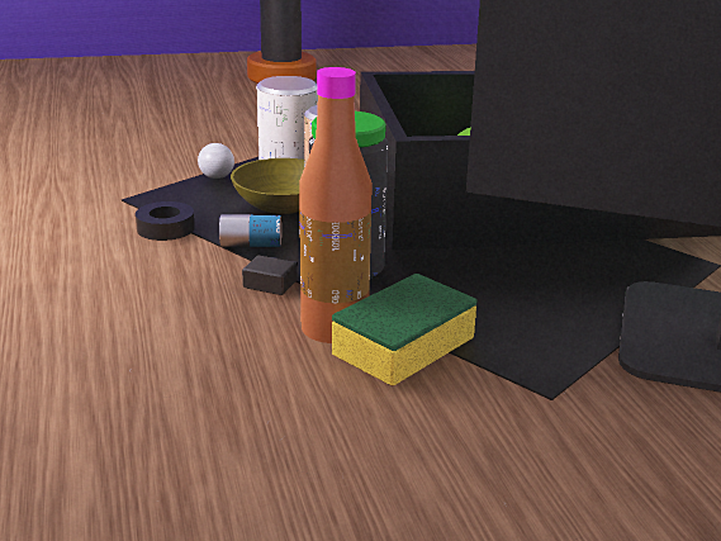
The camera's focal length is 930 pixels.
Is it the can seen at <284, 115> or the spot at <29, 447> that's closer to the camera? The spot at <29, 447>.
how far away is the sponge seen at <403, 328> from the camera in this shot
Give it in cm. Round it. Around 76 centimetres.
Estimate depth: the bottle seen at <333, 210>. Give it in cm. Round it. Around 76 centimetres.
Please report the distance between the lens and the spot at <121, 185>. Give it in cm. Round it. Around 113 centimetres.
